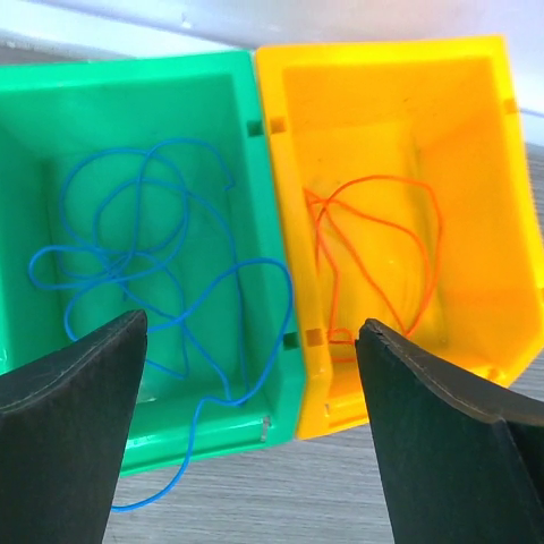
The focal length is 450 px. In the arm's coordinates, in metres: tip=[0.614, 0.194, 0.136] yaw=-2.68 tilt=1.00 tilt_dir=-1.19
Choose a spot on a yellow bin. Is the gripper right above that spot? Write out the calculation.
Yellow bin: pixel (431, 238)
Going straight down, the gripper lands at: (227, 325)
Gap right in the image: about 0.120 m
Gap up in the image: about 0.053 m
Image right, in the arm's axes = (cos(yaw), sin(yaw)) = (cos(-2.68), sin(-2.68)) = (-0.895, -0.445)
Image up, in the arm's axes = (-sin(yaw), cos(yaw)) = (0.445, -0.895)
Move = gap right * image right + gap up * image up = 0.120 * (-0.895, -0.445) + 0.053 * (0.445, -0.895) = (-0.084, -0.101) m
Goal = tip + move = (0.614, 0.194) + (-0.084, -0.101) = (0.530, 0.093) m
Length of the move = sqrt((-0.084)^2 + (-0.101)^2) = 0.131 m
Lined up (within 0.02 m)? 0.131 >= 0.02, so no
